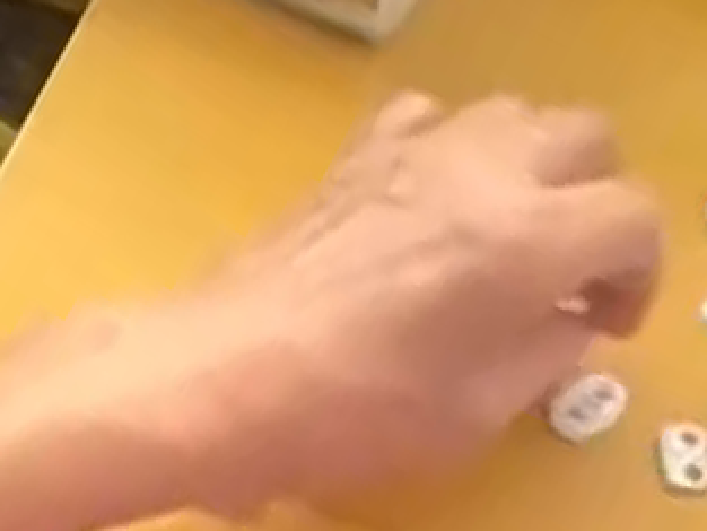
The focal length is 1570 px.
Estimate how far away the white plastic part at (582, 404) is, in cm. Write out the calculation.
Edge pixels: (554, 432), (622, 383)
Physical size: about 2.3 cm
Size in pixels = sqrt((622 - 554)^2 + (432 - 383)^2) = 84 px
Distance = focal length * physical size / size in pixels = 1570 * 2.3 / 84 = 43.0 cm
